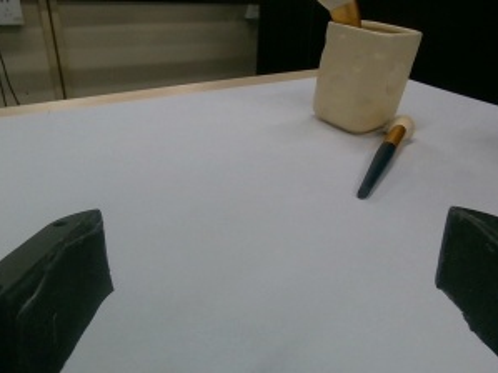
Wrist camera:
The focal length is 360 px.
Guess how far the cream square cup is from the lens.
around 36.5 centimetres

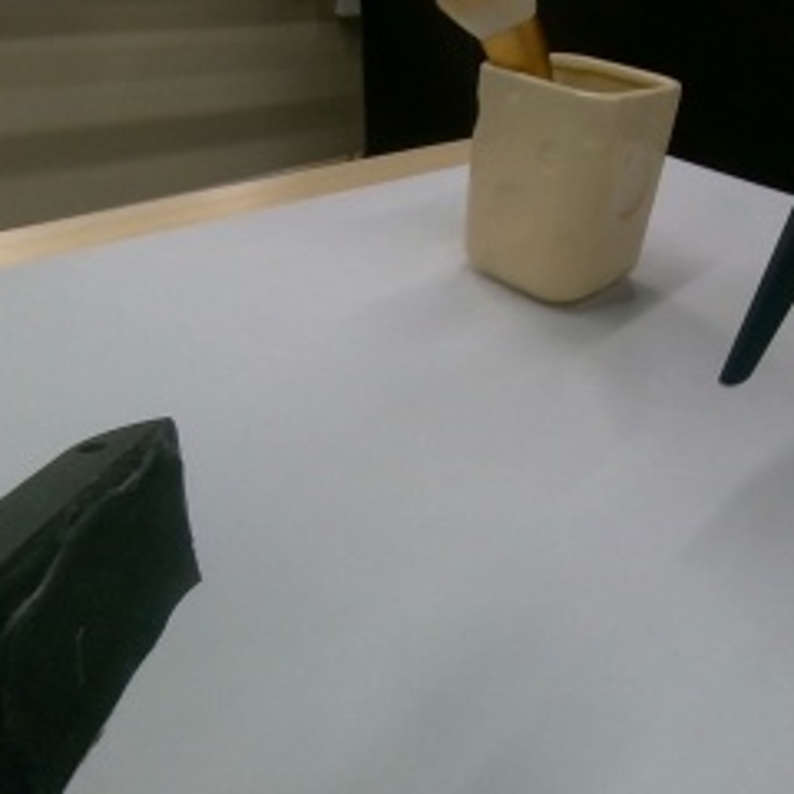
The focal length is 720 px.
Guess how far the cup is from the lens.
around 32.6 centimetres

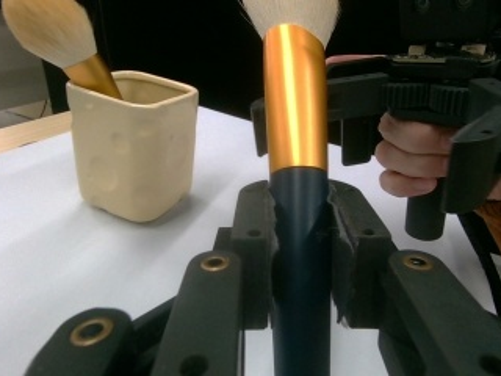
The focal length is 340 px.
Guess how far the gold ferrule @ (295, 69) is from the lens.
around 8.7 centimetres

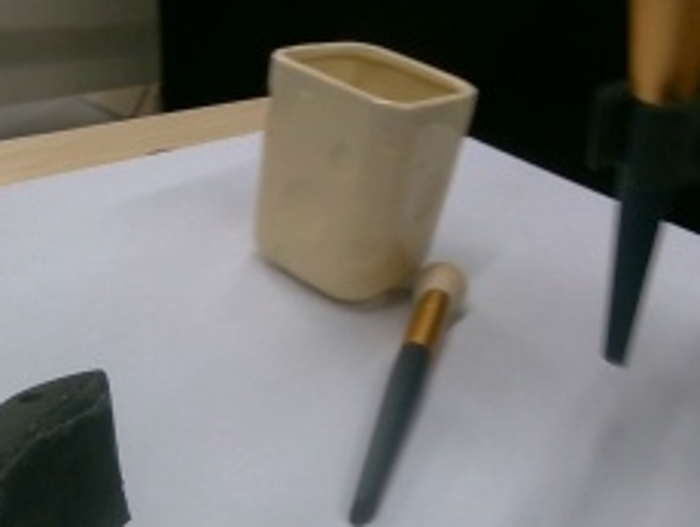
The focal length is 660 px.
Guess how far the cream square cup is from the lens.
around 28.6 centimetres

